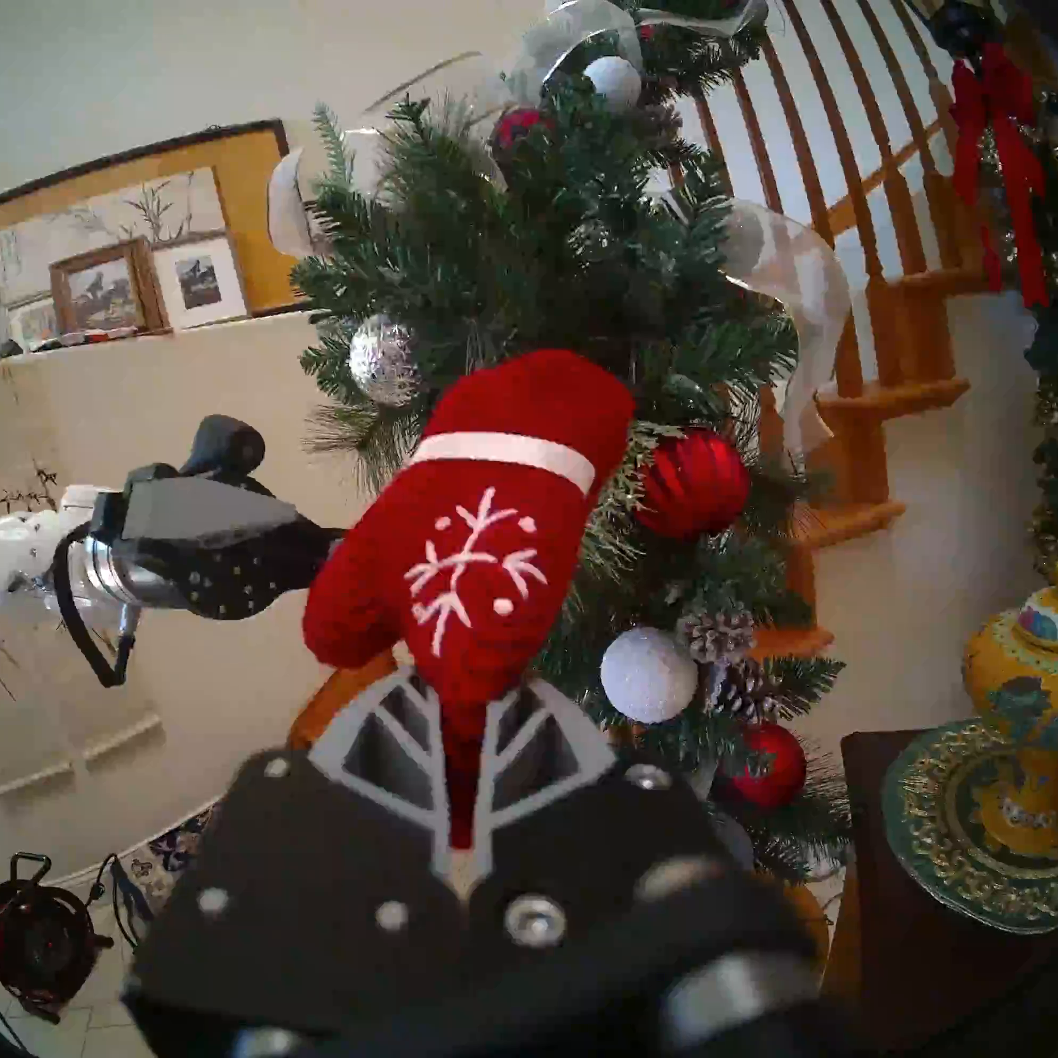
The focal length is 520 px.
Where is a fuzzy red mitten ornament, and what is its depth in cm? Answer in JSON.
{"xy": [461, 556], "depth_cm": 10.5}
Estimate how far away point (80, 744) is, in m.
1.259
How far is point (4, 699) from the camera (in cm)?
114.5
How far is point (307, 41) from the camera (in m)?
1.589
